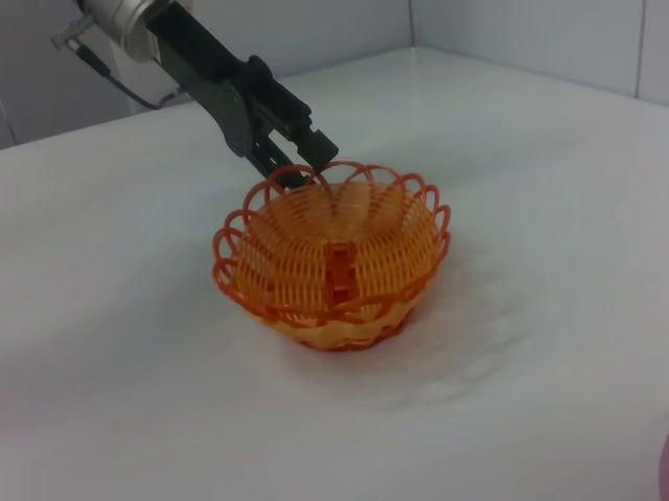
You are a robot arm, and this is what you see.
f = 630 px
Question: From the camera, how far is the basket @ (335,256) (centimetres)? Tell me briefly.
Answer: That's 39.1cm.

